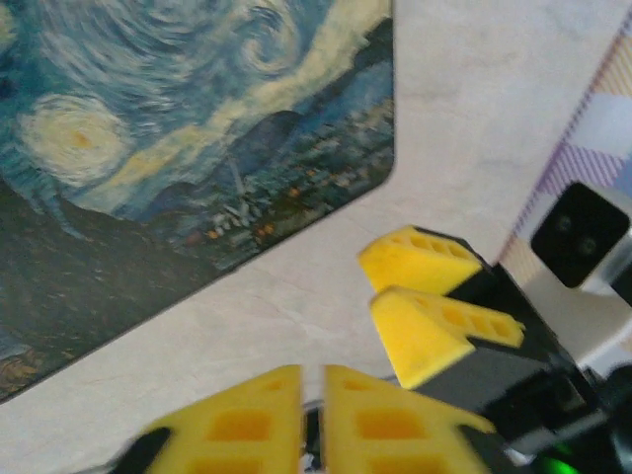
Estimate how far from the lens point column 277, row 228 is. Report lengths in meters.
0.207 m
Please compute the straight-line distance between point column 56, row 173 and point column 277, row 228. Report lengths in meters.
0.104 m
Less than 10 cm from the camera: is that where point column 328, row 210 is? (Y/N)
N
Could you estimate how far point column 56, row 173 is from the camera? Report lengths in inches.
5.3 in
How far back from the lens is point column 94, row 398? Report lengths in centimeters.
28.9 cm
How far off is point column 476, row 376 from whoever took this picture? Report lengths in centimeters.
15.4 cm
